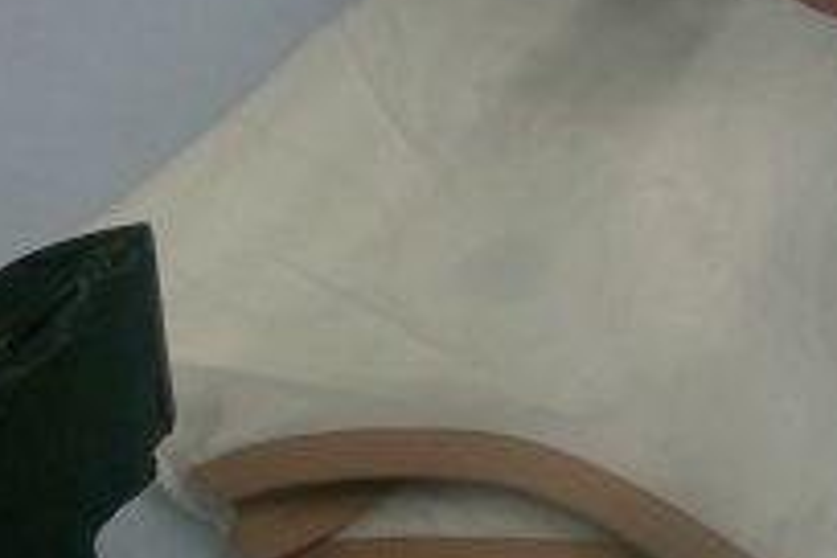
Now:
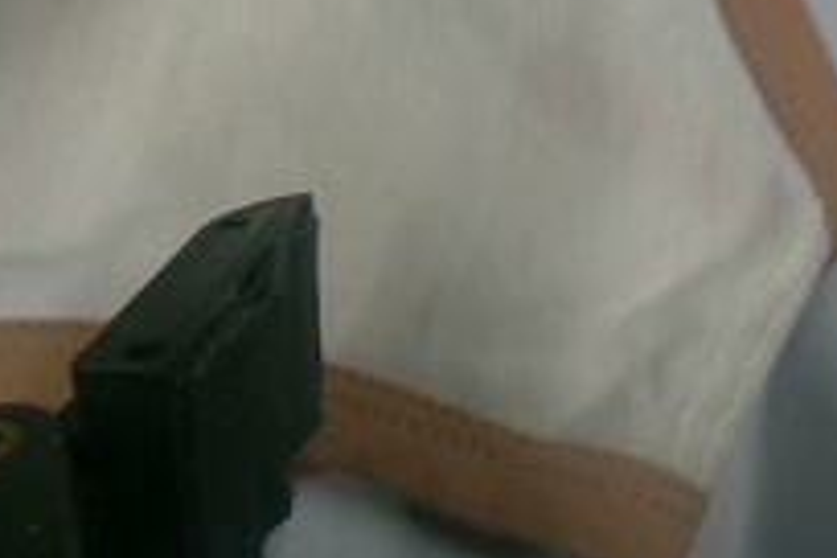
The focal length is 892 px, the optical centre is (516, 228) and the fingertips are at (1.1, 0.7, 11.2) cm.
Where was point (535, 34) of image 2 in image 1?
out of view
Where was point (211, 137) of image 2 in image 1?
[665, 381]
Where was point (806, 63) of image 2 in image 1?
out of view
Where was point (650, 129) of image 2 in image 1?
out of view
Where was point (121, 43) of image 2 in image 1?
[617, 305]
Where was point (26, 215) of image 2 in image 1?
[546, 386]
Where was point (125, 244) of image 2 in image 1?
[604, 425]
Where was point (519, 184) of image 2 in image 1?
out of view
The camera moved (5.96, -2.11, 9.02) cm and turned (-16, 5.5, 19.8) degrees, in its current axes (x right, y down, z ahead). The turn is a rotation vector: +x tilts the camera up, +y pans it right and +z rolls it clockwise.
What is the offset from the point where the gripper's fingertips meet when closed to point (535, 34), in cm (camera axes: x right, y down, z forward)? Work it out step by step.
Same point in image 1: out of view, so can't triangulate
Depth by eye ~ 13.1 cm
Right of the camera = (x - centre x) * depth / focal length = (535 - 516) * 13.1 / 892 = 0.3 cm
Down from the camera = (y - centre y) * depth / focal length = (34 - 228) * 13.1 / 892 = -2.8 cm
Offset = (right, down, depth) - fingertips = (0.3, -2.8, 13.1) - (1.1, 0.7, 11.2) = (-0.8, -3.5, 1.9) cm
Would closing now pinch that exact spot? no
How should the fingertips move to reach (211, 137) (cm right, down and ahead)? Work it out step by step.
Same point in image 1: (665, 381)
Lens distortion: small
Corrected for the turn = (665, 381) rotated by (16, -5.5, -19.8) degrees = (579, 90)
Shift in x = 579 - 211 = 368 px
Pixels from centre = 579 - 516 = 63 px
Depth = (focal length * move right - pixels from centre * move ahead) / shift = (892 * 5.96 - 63 * 9.02) / 368 = (5316.32 - 568.26) / 368 = 4748.06 / 368 = 12.9 cm
Right of the camera = (x - centre x) * depth / focal length = (211 - 516) * 12.9 / 892 = -4.4 cm
Down from the camera = (y - centre y) * depth / focal length = (137 - 228) * 12.9 / 892 = -1.3 cm
Offset = (right, down, depth) - fingertips = (-4.4, -1.3, 12.9) - (1.1, 0.7, 11.2) = (-5.5, -2.0, 1.7) cm
Would closing now pinch that exact spot? no
